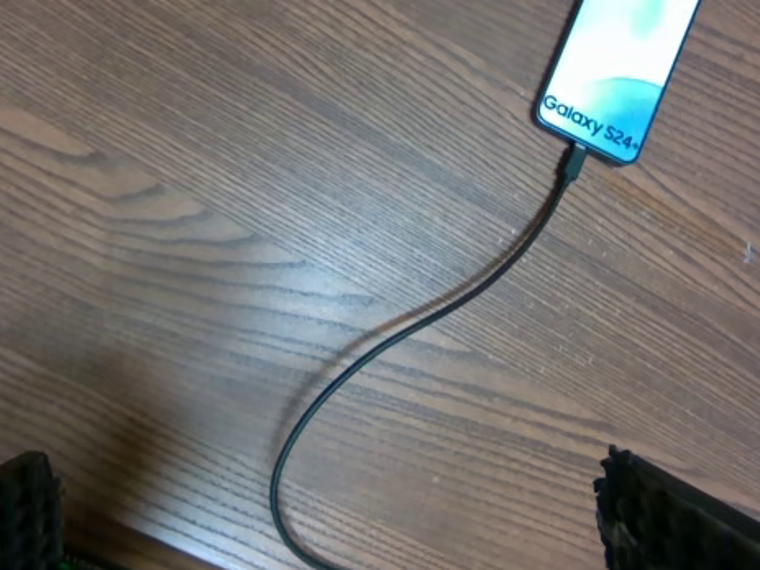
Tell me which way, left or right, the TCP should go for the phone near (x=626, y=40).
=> right
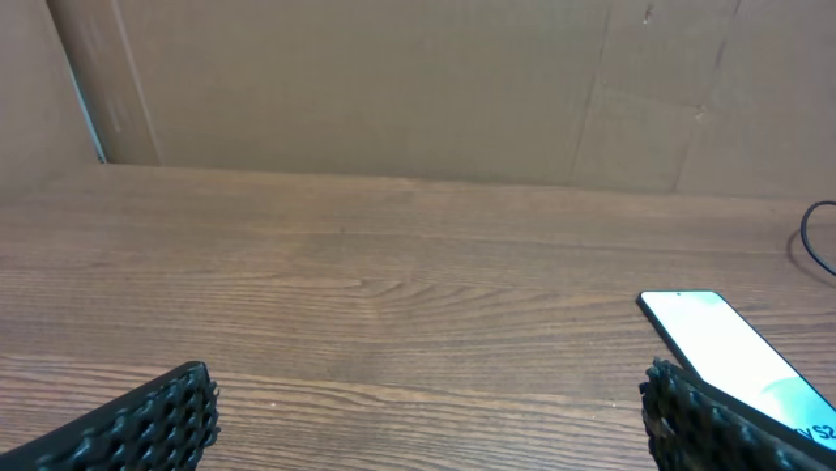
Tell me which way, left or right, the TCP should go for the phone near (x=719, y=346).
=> right
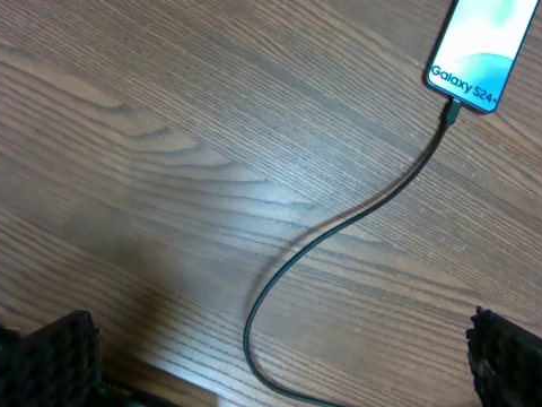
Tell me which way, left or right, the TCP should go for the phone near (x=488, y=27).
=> right
